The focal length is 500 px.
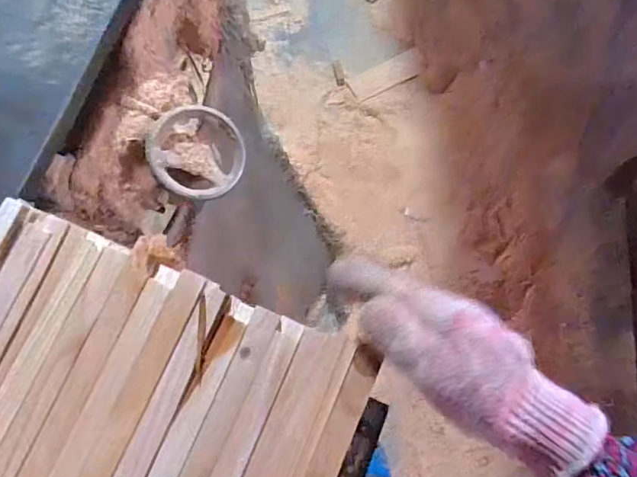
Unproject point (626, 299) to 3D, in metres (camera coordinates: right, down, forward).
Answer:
(0.684, 0.136, 1.108)

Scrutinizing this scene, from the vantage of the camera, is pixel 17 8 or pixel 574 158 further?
pixel 574 158

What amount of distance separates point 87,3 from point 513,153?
103.9cm

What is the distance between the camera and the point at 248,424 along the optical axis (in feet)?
1.100

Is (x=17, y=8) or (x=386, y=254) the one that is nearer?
(x=17, y=8)

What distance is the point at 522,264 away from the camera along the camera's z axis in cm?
117.8

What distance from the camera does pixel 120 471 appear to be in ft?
1.080

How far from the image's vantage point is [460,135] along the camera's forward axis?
4.063 ft

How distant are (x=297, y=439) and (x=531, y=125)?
1135mm

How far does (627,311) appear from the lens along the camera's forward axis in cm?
111.0

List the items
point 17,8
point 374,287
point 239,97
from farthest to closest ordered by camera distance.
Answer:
point 239,97
point 17,8
point 374,287

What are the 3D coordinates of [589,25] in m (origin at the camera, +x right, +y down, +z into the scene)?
(0.690, -0.543, 1.268)

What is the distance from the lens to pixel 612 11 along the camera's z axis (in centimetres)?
129.2

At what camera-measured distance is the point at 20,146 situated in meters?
0.444

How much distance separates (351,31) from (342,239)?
543mm

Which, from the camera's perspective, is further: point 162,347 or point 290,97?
point 290,97

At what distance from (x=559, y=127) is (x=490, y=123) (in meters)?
0.178

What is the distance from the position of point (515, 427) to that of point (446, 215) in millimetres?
957

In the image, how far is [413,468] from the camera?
3.793 ft

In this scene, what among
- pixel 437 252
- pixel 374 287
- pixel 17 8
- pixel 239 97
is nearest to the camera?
pixel 374 287

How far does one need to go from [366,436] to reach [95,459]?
19.6 cm

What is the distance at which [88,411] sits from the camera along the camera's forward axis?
335 mm

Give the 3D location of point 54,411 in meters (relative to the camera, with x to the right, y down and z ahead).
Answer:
(-0.175, 0.115, 0.334)
